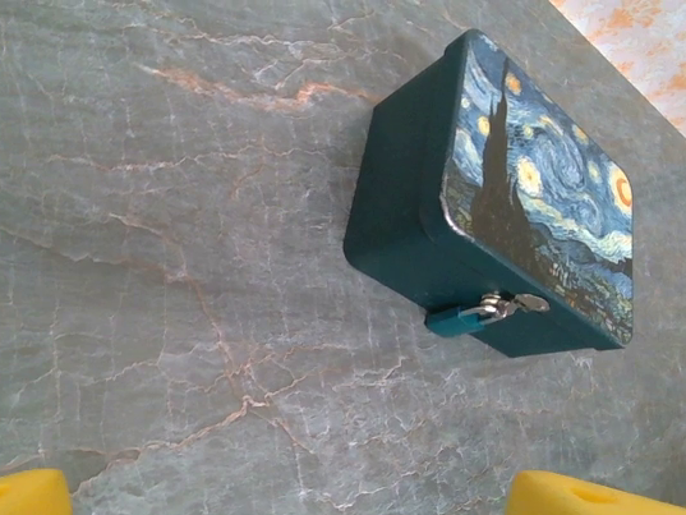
Judging by the image, how wide do you think the dark-blue swirl-painted tin is? Tell me briefly.
205 mm or so.

distance from camera to the dark-blue swirl-painted tin? Tell me briefly.
Maybe 260 mm.

distance from camera to the padlock? Tell me briefly.
The padlock sits about 296 mm away.

